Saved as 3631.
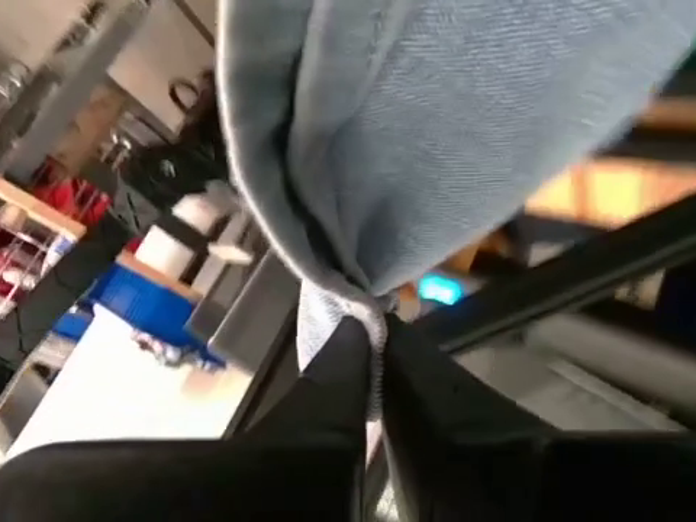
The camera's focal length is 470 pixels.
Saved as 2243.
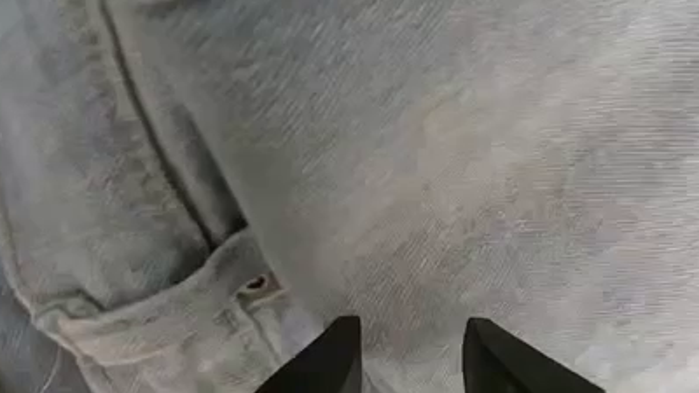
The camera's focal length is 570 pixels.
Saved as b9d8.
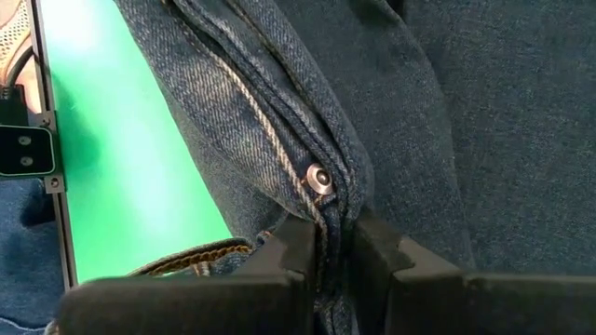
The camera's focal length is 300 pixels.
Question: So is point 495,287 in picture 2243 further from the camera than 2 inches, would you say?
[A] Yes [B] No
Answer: [A]

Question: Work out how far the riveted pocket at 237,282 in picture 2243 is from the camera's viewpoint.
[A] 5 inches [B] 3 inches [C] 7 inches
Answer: [A]

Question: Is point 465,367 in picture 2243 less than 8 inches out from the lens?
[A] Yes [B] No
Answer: [A]

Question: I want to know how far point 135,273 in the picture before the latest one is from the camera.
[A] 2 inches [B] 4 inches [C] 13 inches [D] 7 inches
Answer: [B]

